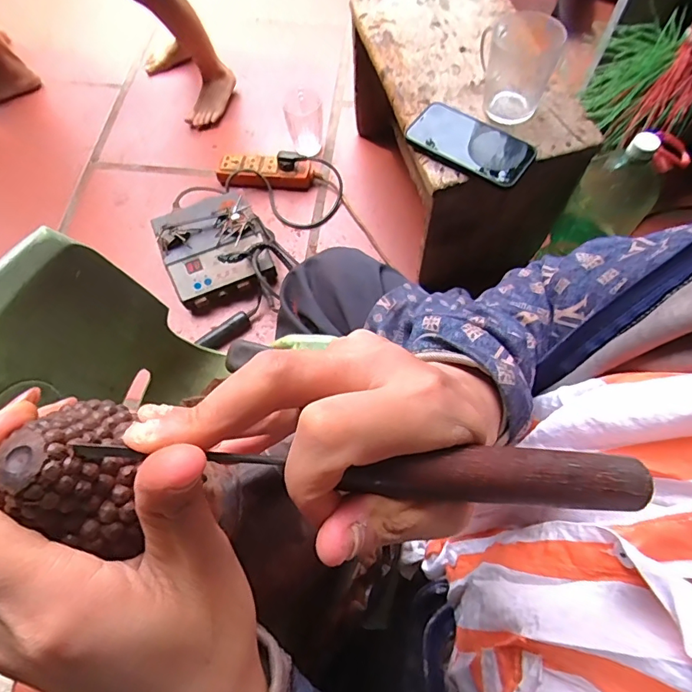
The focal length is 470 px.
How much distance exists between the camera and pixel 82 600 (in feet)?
0.430

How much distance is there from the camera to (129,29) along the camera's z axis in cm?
104.8

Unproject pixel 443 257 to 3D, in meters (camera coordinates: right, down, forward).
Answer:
(0.159, -0.146, 0.760)

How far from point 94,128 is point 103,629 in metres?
1.125

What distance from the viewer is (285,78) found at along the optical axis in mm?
1017

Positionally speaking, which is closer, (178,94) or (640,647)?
(640,647)

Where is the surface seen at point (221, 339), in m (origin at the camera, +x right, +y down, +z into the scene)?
(-0.216, -0.013, 0.827)

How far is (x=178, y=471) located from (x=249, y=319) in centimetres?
72.2

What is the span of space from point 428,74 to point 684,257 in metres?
0.550

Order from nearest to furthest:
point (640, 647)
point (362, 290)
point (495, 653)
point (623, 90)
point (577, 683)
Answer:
point (640, 647)
point (577, 683)
point (495, 653)
point (362, 290)
point (623, 90)

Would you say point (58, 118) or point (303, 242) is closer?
point (303, 242)

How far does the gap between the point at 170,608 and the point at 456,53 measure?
745mm

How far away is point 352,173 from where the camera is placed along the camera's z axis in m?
0.928

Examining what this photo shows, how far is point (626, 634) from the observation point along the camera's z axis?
0.190m

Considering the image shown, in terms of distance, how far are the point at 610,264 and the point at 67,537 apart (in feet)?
0.996

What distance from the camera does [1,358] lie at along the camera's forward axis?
1.107ft

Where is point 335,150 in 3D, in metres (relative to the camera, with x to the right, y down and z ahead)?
(-0.022, -0.411, 0.970)

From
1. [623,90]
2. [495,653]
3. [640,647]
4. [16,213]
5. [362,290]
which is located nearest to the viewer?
[640,647]

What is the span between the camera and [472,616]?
274 mm

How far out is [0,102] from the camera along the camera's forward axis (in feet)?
3.399

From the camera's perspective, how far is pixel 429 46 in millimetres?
665

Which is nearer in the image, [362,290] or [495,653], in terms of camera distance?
[495,653]

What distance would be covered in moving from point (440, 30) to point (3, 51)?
35.90 inches
